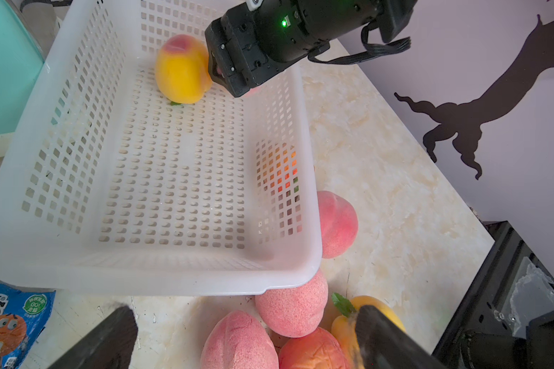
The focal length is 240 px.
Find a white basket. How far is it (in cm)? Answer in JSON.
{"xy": [147, 196], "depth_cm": 29.0}
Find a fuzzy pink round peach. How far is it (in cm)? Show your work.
Pixel: (239, 359)
Opposite edges: (200, 359), (277, 359)
Size in the image = 277 - 200 = 77 px
Physical size ≈ 7.1 cm
Distance = focal length * physical size / size in the image = 240 * 7.1 / 77 = 22.1 cm
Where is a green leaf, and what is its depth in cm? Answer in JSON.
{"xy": [341, 301], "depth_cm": 30.2}
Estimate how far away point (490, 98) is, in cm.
47.3
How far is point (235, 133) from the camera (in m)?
0.370
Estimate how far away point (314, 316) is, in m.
0.238
